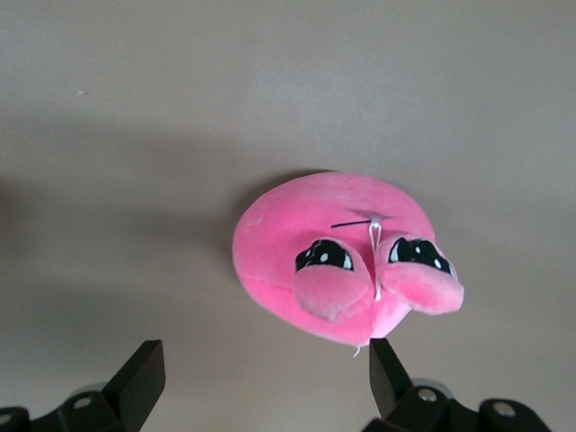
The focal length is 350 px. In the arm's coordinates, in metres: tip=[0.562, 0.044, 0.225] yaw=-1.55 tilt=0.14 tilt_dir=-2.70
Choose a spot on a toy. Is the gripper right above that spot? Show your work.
Toy: pixel (297, 243)
Going straight down, the gripper lands at: (266, 257)
Offset right in the picture: about 0.023 m
Offset up in the picture: about 0.016 m
Picture right, in the arm's axes = (cos(yaw), sin(yaw)) = (cos(-1.55), sin(-1.55)) = (0.021, -1.000)
Picture up, in the arm's axes = (-sin(yaw), cos(yaw)) = (1.000, 0.021)
Move = offset right * picture right + offset up * picture up = 0.023 * (0.021, -1.000) + 0.016 * (1.000, 0.021) = (0.016, -0.023) m
Goal = tip + move = (0.562, 0.044) + (0.016, -0.023) = (0.578, 0.021) m
Length of the move = sqrt(0.016^2 + (-0.023)^2) = 0.028 m
Lined up (within 0.02 m)? 0.028 >= 0.02, so no
